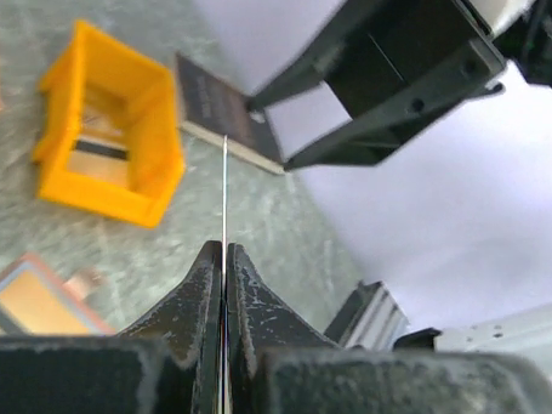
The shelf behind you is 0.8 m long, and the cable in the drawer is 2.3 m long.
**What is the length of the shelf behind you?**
The shelf behind me is 0.8 m long.

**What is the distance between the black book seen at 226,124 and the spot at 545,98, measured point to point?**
That's roughly 44.7 centimeters.

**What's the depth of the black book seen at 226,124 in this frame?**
About 69.0 centimeters.

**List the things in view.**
Yellow-orange bin, dark book, tan-edged flat object, black gripper parts

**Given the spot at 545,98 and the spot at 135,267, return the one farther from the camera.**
The spot at 545,98 is farther.

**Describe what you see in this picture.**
A yellow-orange plastic bin and a dark book rest on a mottled grey surface, with black gripper parts in the foreground and at the upper right.

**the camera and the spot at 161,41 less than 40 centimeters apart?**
No

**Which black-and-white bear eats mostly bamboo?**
The giant panda

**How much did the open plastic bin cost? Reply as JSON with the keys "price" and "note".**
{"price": null, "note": "I can't tell the price from the photo."}

